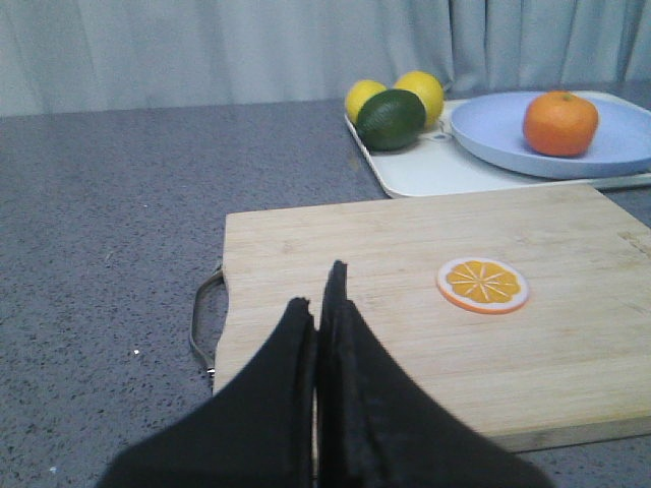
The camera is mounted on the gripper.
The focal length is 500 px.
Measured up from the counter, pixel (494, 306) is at 0.6 inches.
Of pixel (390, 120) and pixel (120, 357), pixel (120, 357) is lower.
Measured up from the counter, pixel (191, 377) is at 0.0 inches.
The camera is 8.5 inches above the counter.
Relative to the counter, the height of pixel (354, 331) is 5.8 inches.
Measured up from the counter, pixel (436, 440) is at 6.3 inches.
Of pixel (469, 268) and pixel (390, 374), pixel (469, 268) is lower.
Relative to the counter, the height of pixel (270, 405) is 6.2 inches.
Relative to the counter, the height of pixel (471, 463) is 6.4 inches.
